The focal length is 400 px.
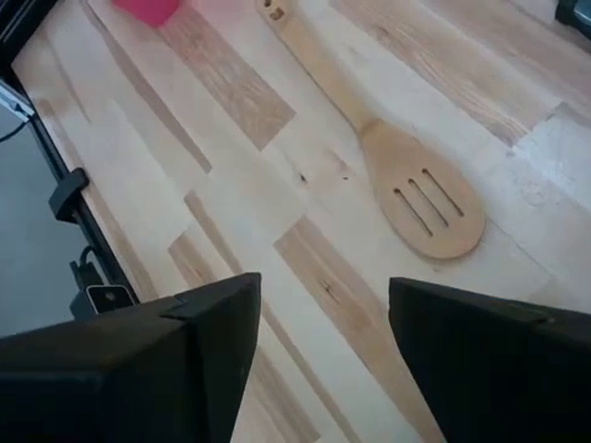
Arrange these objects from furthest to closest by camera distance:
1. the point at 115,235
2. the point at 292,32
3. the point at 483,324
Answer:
the point at 115,235
the point at 292,32
the point at 483,324

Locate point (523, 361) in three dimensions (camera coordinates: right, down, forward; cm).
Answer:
(3.5, 2.1, 6.0)

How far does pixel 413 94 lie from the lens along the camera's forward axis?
31.0cm

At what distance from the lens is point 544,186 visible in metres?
0.26

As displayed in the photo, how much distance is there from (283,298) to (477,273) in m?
0.15

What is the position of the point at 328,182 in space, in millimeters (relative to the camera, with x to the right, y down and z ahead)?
(26, -31, 326)

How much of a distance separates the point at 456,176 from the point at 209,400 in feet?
0.86

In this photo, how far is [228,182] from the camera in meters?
0.37

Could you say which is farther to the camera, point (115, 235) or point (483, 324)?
point (115, 235)

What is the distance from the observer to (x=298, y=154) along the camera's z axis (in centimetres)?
34.2

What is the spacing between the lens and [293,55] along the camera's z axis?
36.2 cm

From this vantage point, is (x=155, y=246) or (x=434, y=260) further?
(x=155, y=246)

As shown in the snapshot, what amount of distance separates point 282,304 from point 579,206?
0.22 meters

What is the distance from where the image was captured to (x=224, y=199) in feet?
1.20

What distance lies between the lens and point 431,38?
31.1 cm

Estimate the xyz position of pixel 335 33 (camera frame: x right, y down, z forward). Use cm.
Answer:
(3.5, -16.3, 34.7)

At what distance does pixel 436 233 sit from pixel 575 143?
10.4cm

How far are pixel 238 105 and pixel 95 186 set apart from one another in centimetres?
19.3

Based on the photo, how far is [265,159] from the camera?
0.35 m

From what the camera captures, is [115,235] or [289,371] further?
[115,235]

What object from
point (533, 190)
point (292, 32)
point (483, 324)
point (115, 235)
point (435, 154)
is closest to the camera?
point (483, 324)

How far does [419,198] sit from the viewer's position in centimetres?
29.4

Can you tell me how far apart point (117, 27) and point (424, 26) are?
35.8 centimetres
